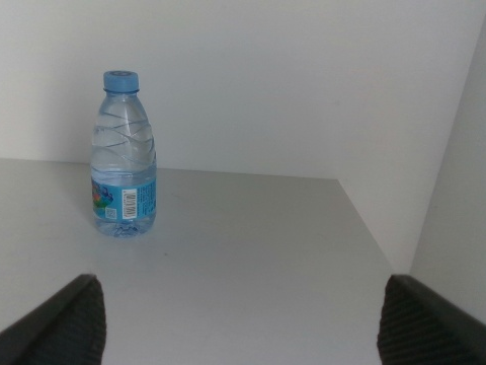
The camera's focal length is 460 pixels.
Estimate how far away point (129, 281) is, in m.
0.422
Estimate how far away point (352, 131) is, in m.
0.654
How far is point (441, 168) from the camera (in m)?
0.670
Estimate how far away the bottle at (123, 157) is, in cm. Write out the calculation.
Physical size ≈ 17.0 cm
Edge pixels: (123, 71), (123, 236)
Size in the image = 236 − 71 = 165 px
Depth = focal length × physical size / size in the image = 460 × 17.0 / 165 = 47.4 cm
